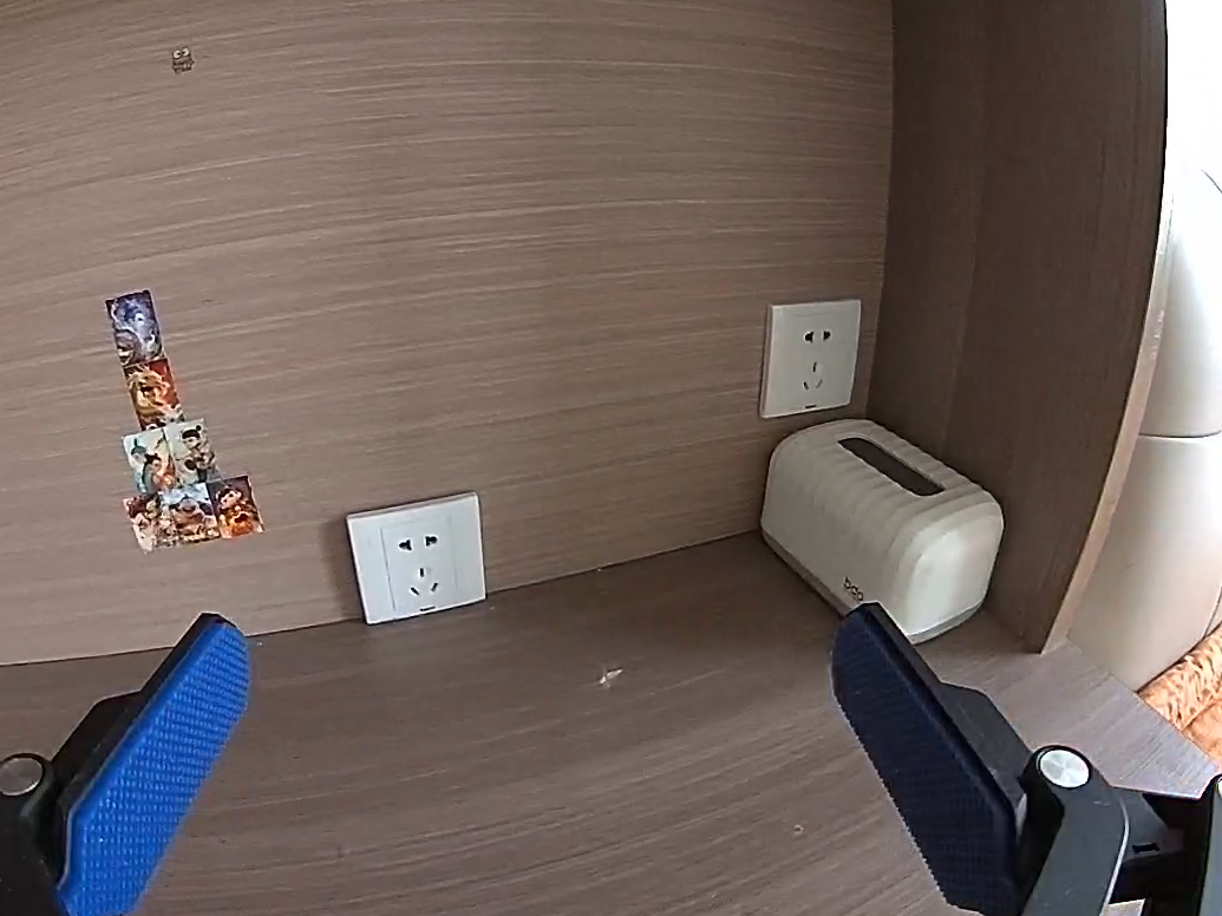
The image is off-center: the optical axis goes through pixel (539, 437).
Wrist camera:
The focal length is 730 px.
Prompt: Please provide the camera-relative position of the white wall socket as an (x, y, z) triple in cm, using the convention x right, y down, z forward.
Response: -7.8, 8.8, 45.7

